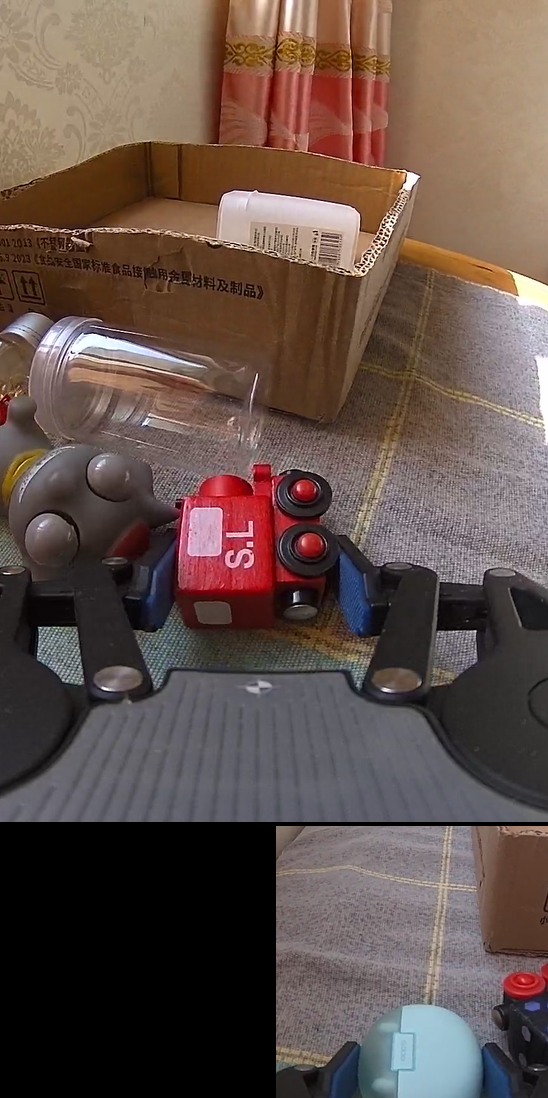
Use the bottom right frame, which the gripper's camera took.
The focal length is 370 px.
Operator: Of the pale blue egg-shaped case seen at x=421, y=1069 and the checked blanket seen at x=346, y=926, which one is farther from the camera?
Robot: It's the checked blanket.
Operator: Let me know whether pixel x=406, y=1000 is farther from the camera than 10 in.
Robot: no
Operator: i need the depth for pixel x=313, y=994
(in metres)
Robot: That's 0.190 m.
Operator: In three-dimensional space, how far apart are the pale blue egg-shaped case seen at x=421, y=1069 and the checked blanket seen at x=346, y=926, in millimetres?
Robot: roughly 120 mm
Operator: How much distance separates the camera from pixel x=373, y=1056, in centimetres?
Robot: The camera is 13.3 cm from pixel x=373, y=1056.
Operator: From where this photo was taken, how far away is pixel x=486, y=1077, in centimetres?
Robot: 13.0 cm from the camera.
